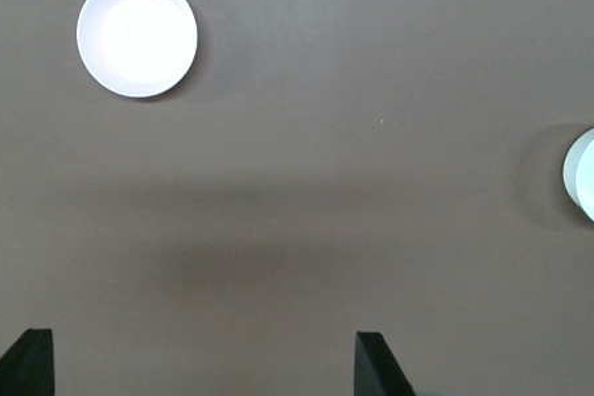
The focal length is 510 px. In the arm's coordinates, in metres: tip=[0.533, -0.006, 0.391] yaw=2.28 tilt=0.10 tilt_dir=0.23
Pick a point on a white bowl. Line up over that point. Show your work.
White bowl: pixel (136, 27)
Spot straight below the gripper: (246, 141)
Gap right in the image ~ -0.113 m
Gap up in the image ~ 0.122 m
Image right, in the arm's axes = (cos(yaw), sin(yaw)) = (cos(2.28), sin(2.28)) = (-0.651, 0.759)
Image up, in the arm's axes = (-sin(yaw), cos(yaw)) = (-0.759, -0.651)
Move = gap right * image right + gap up * image up = -0.113 * (-0.651, 0.759) + 0.122 * (-0.759, -0.651) = (-0.019, -0.165) m
Target = tip + move = (0.533, -0.006) + (-0.019, -0.165) = (0.514, -0.171) m
Length of the move = sqrt((-0.019)**2 + (-0.165)**2) = 0.166 m
Lined up already (within 0.02 m)? 0.166 >= 0.02, so no
